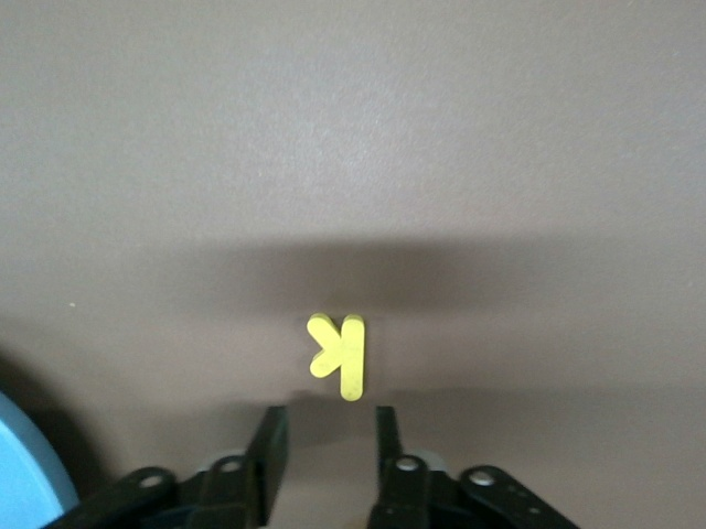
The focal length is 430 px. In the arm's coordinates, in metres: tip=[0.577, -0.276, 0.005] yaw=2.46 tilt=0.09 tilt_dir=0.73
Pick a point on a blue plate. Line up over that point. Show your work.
Blue plate: pixel (23, 507)
Going straight down, the gripper lands at: (331, 413)
Offset right in the image ≈ -0.127 m
Offset up in the image ≈ -0.034 m
Image right, in the arm's axes = (cos(yaw), sin(yaw)) = (cos(2.46), sin(2.46)) = (-0.777, 0.630)
Image up, in the arm's axes = (-sin(yaw), cos(yaw)) = (-0.630, -0.777)
Move = offset right × image right + offset up × image up = -0.127 × (-0.777, 0.630) + (-0.034) × (-0.630, -0.777) = (0.120, -0.054) m
Goal = tip + move = (0.577, -0.276) + (0.120, -0.054) = (0.697, -0.330) m
Length of the move = √(0.120² + (-0.054)²) = 0.132 m
Already lined up (within 0.02 m)? 0.132 ≥ 0.02, so no
